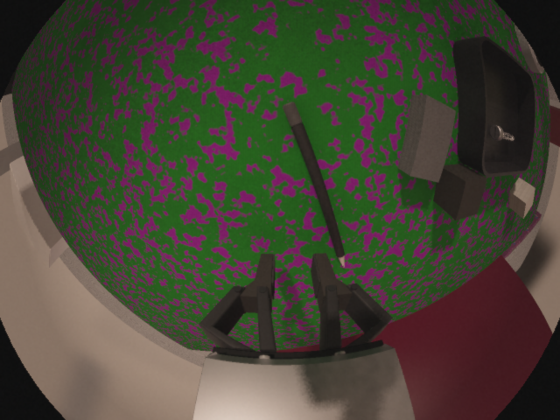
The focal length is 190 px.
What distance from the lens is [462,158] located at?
0.338ft

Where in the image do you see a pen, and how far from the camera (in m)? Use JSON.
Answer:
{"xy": [315, 176], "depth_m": 0.118}

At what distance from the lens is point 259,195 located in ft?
0.443

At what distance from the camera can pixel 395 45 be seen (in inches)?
2.88

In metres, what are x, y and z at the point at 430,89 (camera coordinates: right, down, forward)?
(0.111, -0.089, 0.085)

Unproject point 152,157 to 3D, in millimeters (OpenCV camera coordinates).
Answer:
(-101, -41, 120)

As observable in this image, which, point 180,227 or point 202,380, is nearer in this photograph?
point 202,380

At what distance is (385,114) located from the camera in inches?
3.96

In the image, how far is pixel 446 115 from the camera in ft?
0.258

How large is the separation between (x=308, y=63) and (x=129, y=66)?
13.7 centimetres

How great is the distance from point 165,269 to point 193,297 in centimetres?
5.6

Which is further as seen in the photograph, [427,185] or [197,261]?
[197,261]

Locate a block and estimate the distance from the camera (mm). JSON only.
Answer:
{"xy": [426, 138], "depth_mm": 90}

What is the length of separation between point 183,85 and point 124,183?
106 millimetres

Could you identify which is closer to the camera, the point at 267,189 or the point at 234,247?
the point at 267,189

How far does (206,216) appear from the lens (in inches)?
5.73

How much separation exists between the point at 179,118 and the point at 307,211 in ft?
0.382

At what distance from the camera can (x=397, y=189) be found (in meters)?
0.128

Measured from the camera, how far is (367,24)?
68 mm
